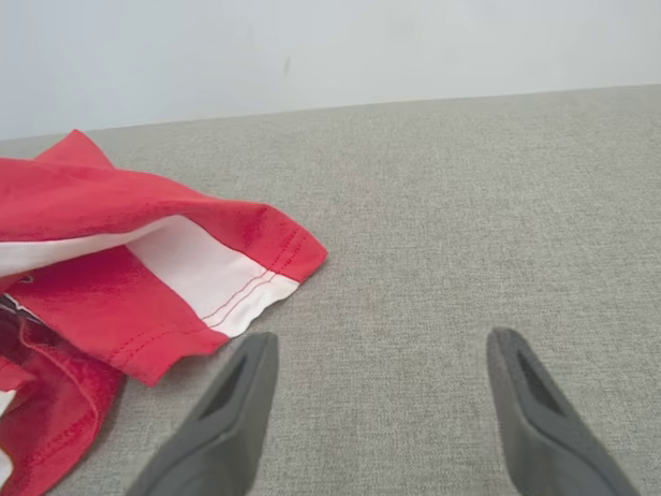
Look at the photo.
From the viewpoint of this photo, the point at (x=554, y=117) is 39 cm away.
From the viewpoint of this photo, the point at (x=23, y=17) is 65 cm away.
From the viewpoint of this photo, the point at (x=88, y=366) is 20 cm away.
